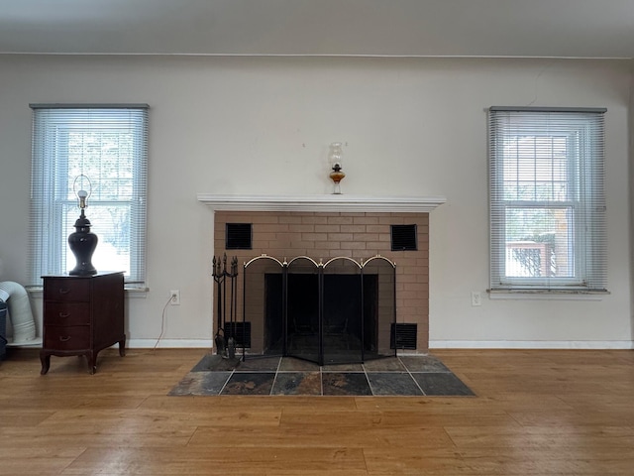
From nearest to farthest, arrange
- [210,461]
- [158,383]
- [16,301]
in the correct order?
[210,461] < [158,383] < [16,301]

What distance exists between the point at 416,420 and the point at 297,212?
164cm

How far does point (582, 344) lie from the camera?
2742 millimetres

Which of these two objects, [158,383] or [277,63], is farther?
[277,63]

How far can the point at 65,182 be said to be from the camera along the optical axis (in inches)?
108

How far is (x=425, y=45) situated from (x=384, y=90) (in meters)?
0.47

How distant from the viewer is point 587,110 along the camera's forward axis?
9.04 ft

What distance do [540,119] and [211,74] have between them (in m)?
2.79

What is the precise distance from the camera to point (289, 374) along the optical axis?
217 cm

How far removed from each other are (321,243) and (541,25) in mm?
2098

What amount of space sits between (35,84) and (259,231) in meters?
2.25

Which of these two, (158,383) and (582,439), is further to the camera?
(158,383)

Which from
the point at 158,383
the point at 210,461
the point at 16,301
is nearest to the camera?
the point at 210,461

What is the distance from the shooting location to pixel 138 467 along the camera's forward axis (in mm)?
1281

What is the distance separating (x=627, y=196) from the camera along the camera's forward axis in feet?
9.14

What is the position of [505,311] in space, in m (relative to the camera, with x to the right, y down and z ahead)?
(1.57, 0.61, 2.76)

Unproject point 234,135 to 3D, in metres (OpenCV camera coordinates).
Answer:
(-0.69, -0.86, 2.78)

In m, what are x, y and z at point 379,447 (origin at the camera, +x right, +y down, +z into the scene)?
(0.27, 0.89, 1.41)

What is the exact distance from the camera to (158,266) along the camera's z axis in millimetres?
2736

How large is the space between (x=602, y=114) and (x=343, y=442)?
3.30m

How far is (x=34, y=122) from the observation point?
8.93ft

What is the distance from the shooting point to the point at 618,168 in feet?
9.16

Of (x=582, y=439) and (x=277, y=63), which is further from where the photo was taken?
(x=277, y=63)
